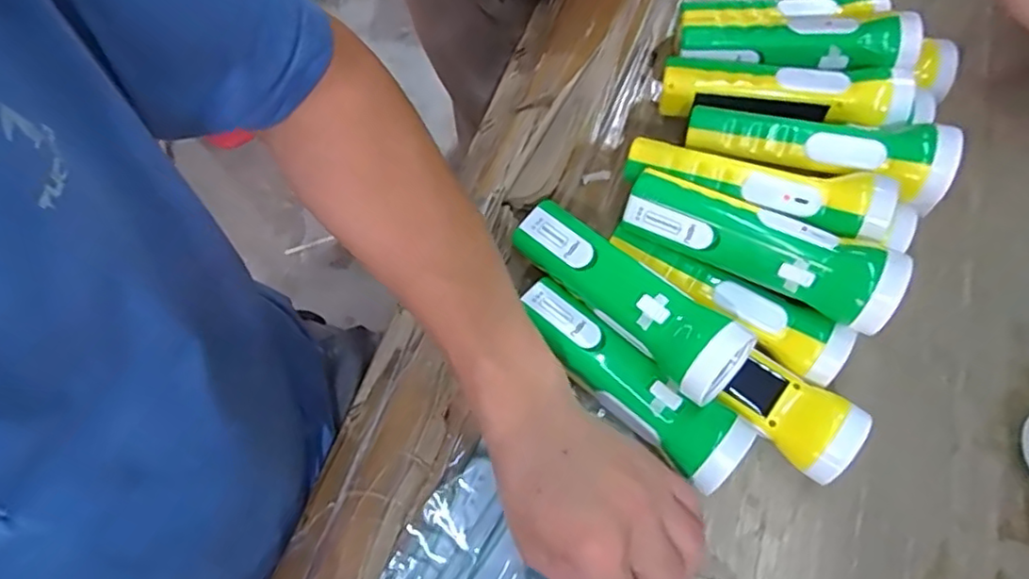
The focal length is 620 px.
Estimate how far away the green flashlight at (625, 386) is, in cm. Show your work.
Edge pixels: (530, 289), (736, 468)
Physical size ≈ 17.6 cm
Size in the image = √((736 − 530)² + (468 − 289)²) = 273 px
Depth = focal length × physical size ÷ size in the image = 620 × 17.6 ÷ 273 = 40.0 cm
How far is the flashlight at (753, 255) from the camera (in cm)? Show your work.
Edge pixels: (624, 207), (902, 300)
Physical size ≈ 18.5 cm
Size in the image = √((902 − 624)² + (300 − 207)²) = 293 px
Depth = focal length × physical size ÷ size in the image = 620 × 18.5 ÷ 293 = 39.1 cm
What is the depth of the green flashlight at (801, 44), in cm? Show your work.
Edge pixels: (677, 45), (924, 39)
Physical size ≈ 18.2 cm
Size in the image = √((924 − 677)² + (45 − 39)²) = 247 px
Depth = focal length × physical size ÷ size in the image = 620 × 18.2 ÷ 247 = 45.7 cm
